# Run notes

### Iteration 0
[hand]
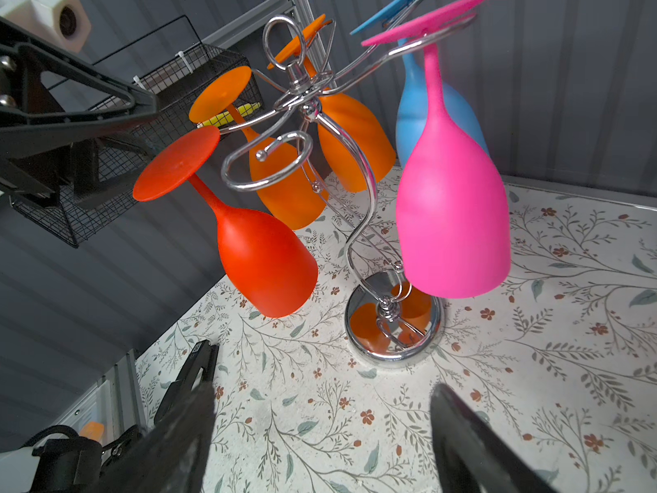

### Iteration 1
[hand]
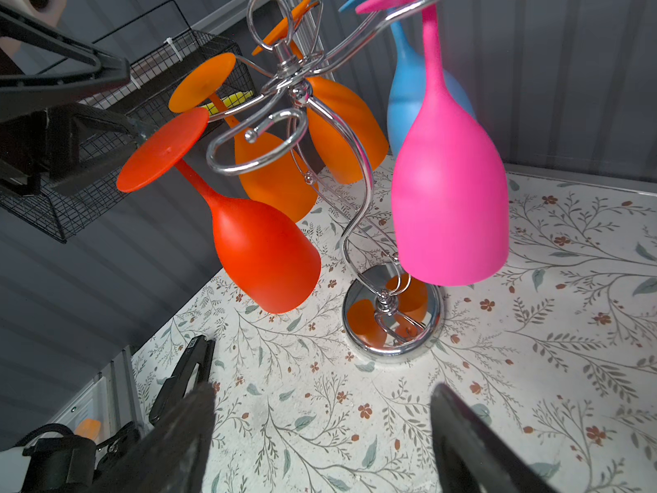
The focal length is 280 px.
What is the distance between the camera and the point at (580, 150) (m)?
0.434
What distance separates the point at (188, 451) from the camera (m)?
0.075
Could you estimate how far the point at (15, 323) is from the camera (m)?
0.486
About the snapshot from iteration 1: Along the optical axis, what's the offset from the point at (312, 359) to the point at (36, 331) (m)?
0.091
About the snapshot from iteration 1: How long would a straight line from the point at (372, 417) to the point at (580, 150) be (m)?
0.484
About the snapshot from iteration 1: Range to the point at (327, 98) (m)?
0.296
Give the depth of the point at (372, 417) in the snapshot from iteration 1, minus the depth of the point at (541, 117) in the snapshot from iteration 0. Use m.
-0.099
